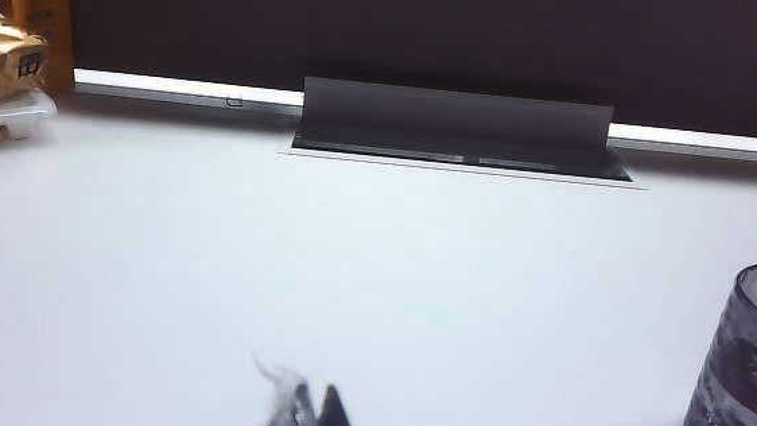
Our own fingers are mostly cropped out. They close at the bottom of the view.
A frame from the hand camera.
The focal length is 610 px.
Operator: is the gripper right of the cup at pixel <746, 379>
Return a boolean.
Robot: False
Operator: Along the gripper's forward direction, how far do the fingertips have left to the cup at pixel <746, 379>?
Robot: 14.4 cm
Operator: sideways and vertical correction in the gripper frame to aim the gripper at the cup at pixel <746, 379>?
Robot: 18.7 cm right / 15.3 cm down
